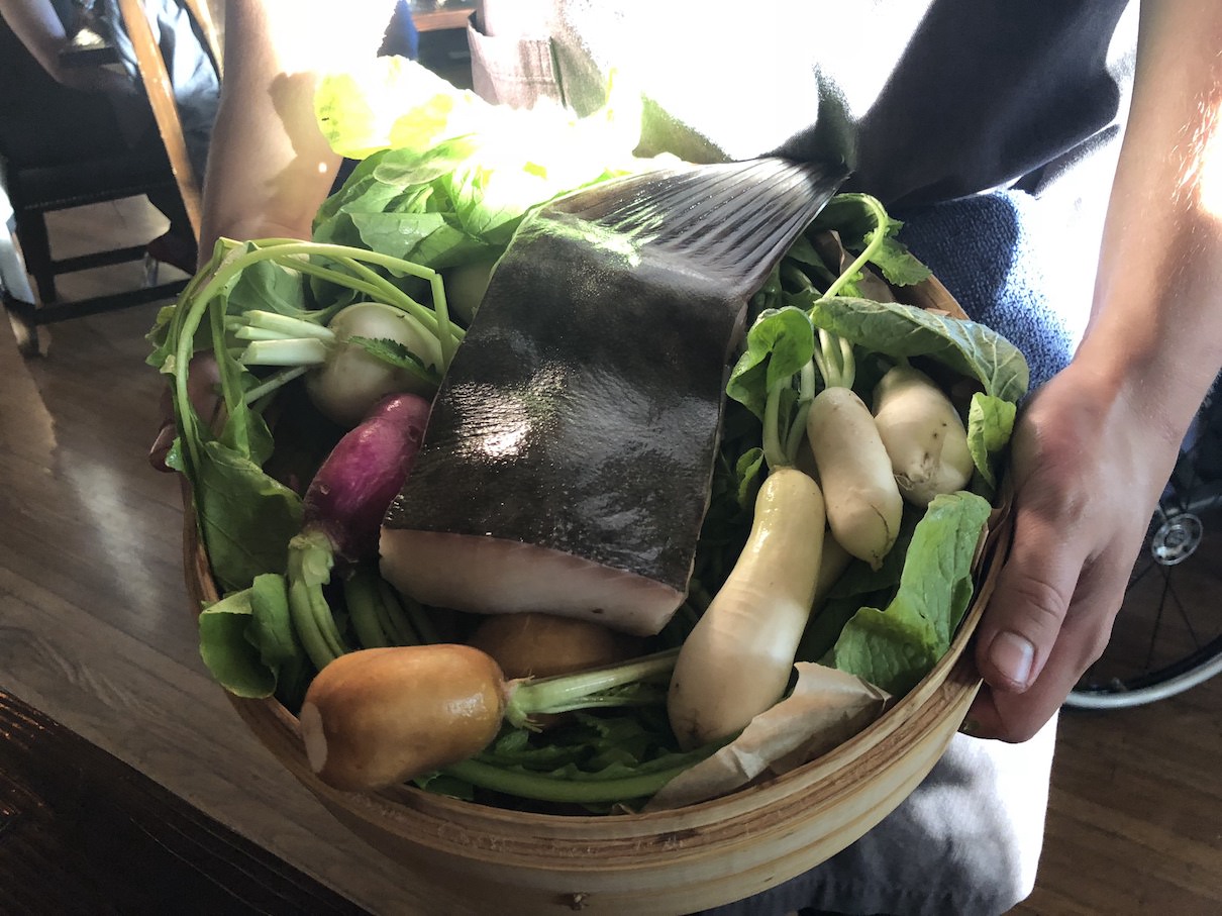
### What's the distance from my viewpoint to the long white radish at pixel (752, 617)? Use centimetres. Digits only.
42

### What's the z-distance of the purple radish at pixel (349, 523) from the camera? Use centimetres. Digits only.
46

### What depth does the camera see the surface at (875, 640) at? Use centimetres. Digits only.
42

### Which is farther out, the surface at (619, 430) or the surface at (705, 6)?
surface at (705, 6)

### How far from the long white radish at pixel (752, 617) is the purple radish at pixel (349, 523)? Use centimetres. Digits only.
17

